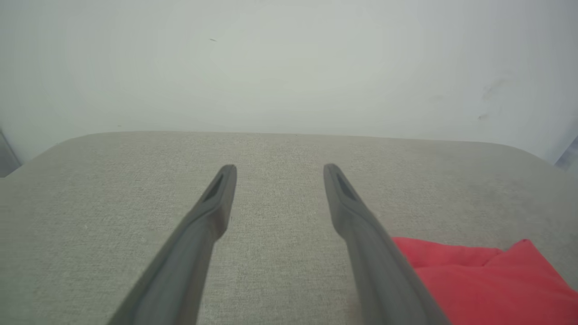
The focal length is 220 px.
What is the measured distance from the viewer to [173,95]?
577mm

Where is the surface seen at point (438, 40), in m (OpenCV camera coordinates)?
(0.400, -0.299, 0.572)

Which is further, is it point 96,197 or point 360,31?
point 360,31

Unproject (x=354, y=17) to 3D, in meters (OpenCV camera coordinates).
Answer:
(0.162, -0.327, 0.526)

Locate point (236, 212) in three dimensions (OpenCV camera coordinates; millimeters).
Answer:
(-60, 71, 264)

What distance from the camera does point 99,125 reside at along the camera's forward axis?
1.963 feet

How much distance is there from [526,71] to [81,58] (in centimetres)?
123.3

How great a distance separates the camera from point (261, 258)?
0.218 metres

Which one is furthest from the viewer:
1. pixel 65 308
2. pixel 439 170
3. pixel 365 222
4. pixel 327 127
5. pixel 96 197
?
pixel 327 127

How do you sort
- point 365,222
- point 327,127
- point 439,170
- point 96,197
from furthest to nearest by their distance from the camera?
1. point 327,127
2. point 439,170
3. point 96,197
4. point 365,222

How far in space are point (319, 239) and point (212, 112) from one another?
19.24 inches

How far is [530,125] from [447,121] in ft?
1.162

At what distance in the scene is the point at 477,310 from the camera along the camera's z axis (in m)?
0.155

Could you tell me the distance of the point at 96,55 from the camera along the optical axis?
0.511 metres

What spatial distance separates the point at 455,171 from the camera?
0.385m

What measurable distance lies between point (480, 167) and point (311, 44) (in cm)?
44.8

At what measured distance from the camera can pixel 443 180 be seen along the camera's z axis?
1.165 ft

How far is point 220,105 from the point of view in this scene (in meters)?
0.604

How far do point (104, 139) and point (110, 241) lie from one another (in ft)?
0.921

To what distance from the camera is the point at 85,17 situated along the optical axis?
46.9 centimetres

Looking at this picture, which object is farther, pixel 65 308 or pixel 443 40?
pixel 443 40

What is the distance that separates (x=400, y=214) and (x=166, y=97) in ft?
1.945

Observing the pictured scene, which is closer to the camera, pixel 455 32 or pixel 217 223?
pixel 217 223
